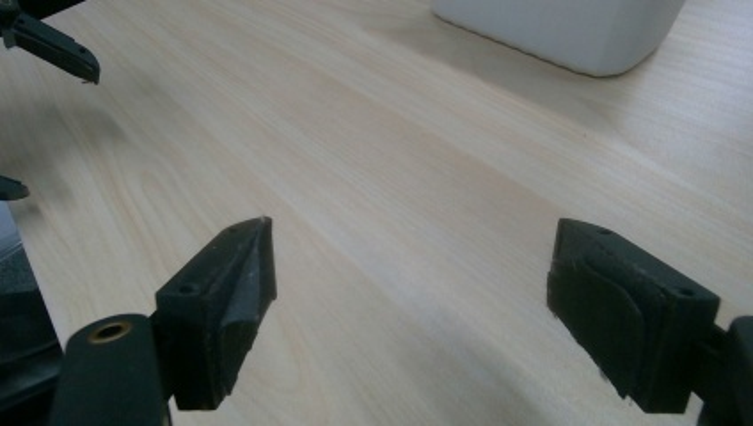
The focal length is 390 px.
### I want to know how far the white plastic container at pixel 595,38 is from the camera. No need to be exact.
about 19 cm

